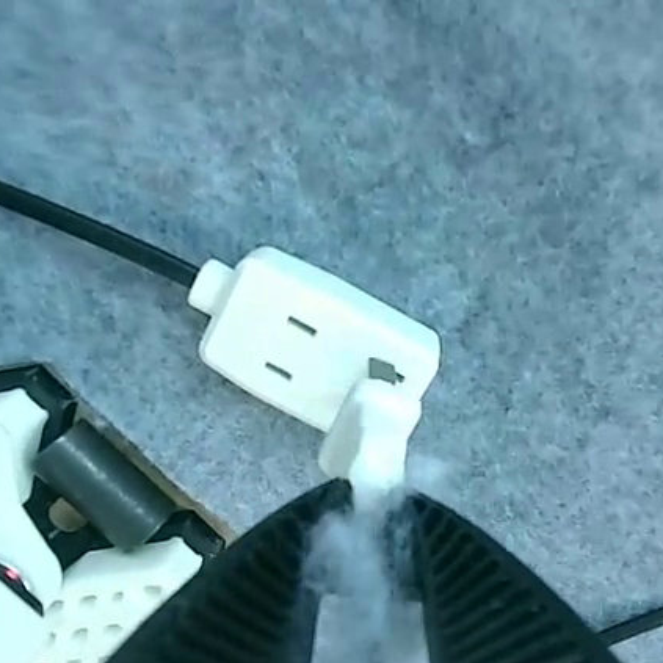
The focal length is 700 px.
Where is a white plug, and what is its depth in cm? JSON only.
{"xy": [292, 336], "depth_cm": 15.3}
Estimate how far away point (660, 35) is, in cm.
14.6
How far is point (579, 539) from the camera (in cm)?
18.7
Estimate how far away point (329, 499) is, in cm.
11.9
